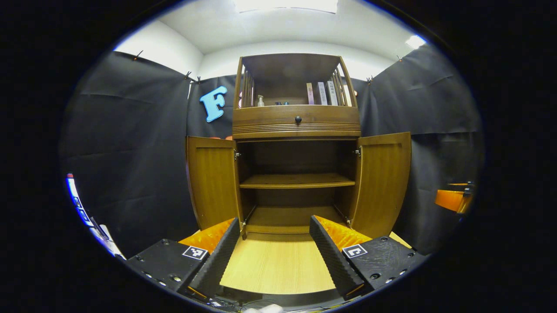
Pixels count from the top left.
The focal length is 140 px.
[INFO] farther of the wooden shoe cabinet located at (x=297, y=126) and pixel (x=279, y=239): Pixel (x=279, y=239).
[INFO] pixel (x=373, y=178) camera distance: 0.401m.
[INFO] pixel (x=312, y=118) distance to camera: 0.510m.
